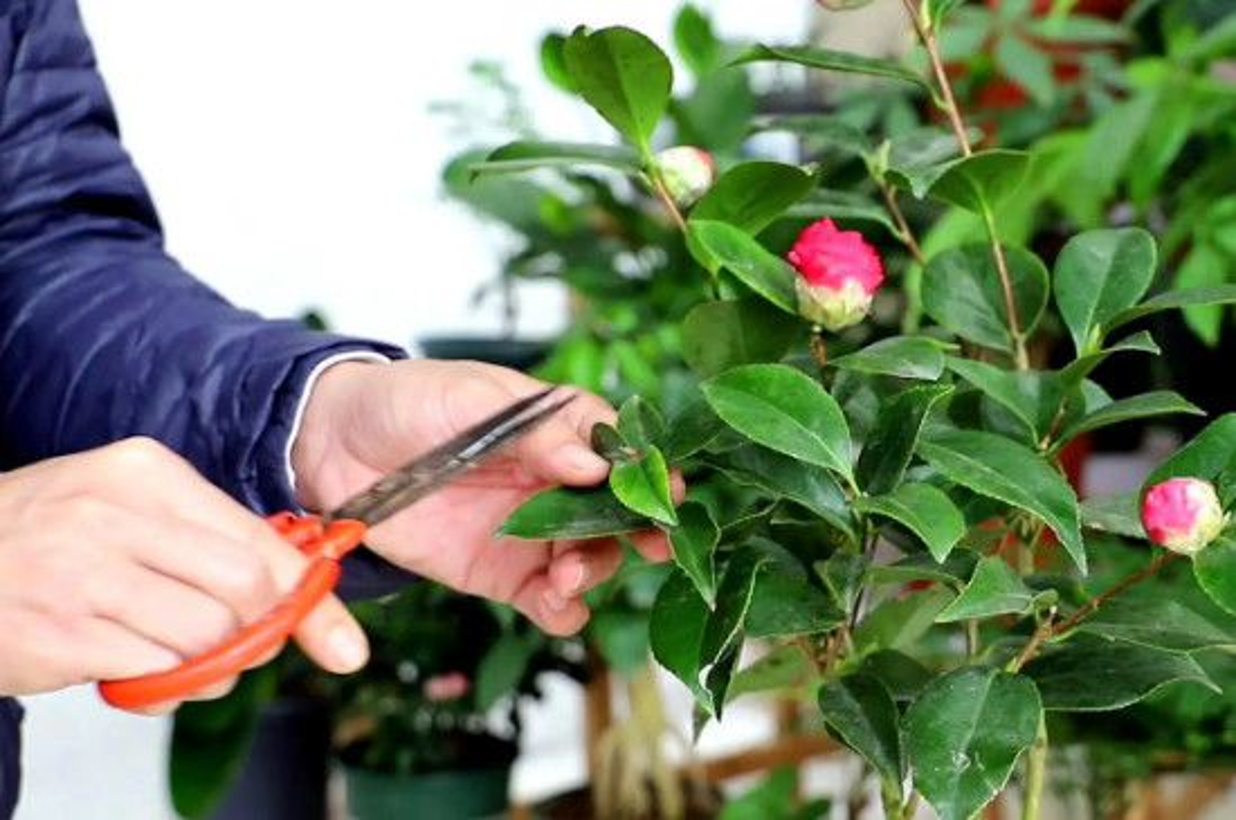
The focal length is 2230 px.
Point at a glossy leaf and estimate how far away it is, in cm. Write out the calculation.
Location: (832, 61)
Edge pixels: (742, 52), (929, 84)
Size in the image = sqrt((929 - 742)^2 + (84 - 52)^2) = 190 px
True size ≈ 6.6 cm
Depth = focal length * true size / size in the image = 2230 * 6.6 / 190 = 77.5 cm
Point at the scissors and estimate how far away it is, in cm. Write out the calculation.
Location: (329, 553)
Edge pixels: (117, 706), (553, 387)
Size in the image = sqrt((553 - 117)^2 + (706 - 387)^2) = 540 px
True size ≈ 17.4 cm
Depth = focal length * true size / size in the image = 2230 * 17.4 / 540 = 71.9 cm
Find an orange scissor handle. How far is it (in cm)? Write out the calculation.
Location: (261, 627)
Edge pixels: (122, 708), (362, 524)
Size in the image = sqrt((362 - 122)^2 + (708 - 524)^2) = 302 px
True size ≈ 9.1 cm
Depth = focal length * true size / size in the image = 2230 * 9.1 / 302 = 67.2 cm
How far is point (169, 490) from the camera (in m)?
0.68
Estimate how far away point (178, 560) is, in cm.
66.9
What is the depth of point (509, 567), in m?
0.89
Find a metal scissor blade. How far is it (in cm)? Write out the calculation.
Location: (446, 461)
Edge pixels: (324, 522), (574, 396)
Size in the image = sqrt((574 - 324)^2 + (522 - 396)^2) = 280 px
True size ≈ 9.4 cm
Depth = focal length * true size / size in the image = 2230 * 9.4 / 280 = 74.9 cm
